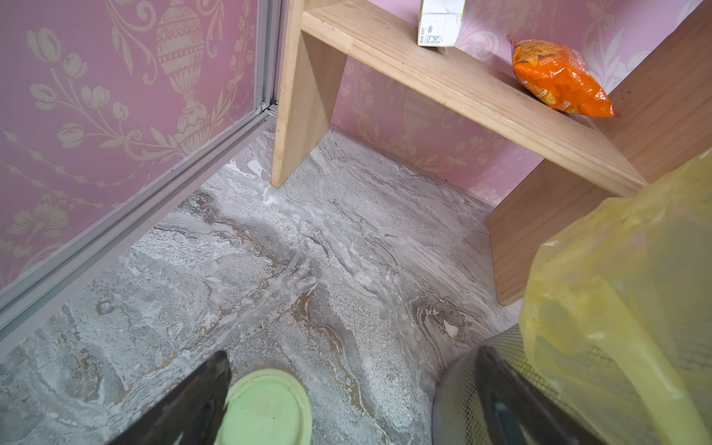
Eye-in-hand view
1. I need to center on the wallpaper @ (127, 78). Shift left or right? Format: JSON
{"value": "left"}
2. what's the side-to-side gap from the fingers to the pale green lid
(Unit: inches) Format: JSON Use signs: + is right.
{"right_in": -2.9}
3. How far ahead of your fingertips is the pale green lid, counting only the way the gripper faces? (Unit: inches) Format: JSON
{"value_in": 2.2}
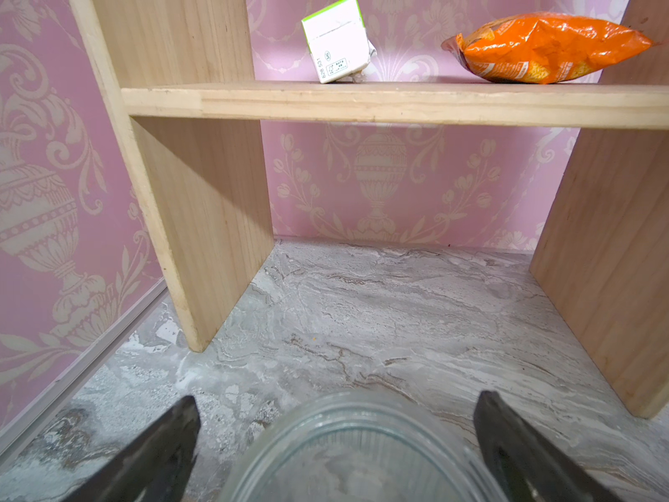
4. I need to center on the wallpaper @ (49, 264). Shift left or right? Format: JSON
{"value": "left"}
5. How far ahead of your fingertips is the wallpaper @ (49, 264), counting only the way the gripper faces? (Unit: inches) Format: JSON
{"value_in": 7.5}
